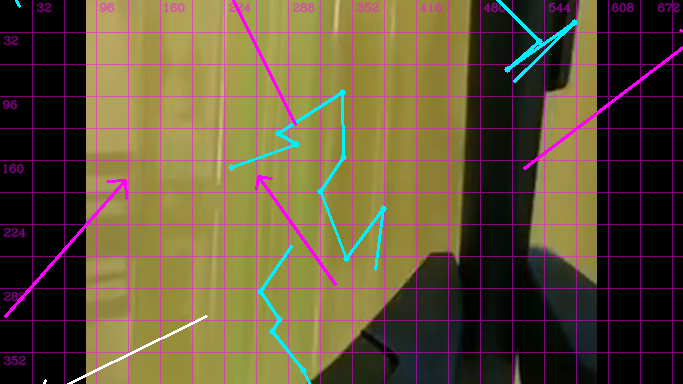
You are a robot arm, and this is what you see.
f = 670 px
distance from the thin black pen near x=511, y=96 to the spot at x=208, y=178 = 0.073 meters.
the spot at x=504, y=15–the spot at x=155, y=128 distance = 0.079 meters.
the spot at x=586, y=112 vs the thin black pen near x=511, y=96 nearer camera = The thin black pen near x=511, y=96.
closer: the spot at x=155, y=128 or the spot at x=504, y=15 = The spot at x=504, y=15.
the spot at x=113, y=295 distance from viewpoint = 0.137 meters.
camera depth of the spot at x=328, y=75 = 0.133 meters.
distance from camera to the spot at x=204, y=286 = 0.138 meters.
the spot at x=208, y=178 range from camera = 0.135 meters.
